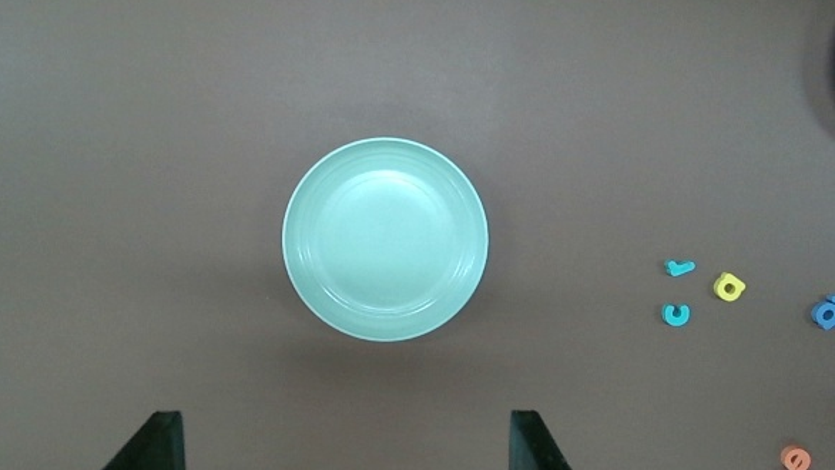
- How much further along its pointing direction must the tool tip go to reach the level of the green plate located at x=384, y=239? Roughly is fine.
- Looks like 0.39 meters.
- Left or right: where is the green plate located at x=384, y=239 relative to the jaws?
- Hmm, right.
